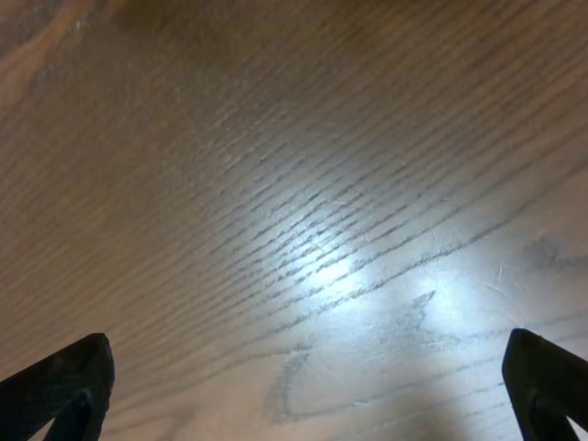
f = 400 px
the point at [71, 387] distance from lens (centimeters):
8.1
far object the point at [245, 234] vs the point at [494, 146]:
point at [245, 234]
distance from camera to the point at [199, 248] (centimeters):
19.5
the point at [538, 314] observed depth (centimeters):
19.4
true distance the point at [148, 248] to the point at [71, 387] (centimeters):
12.2
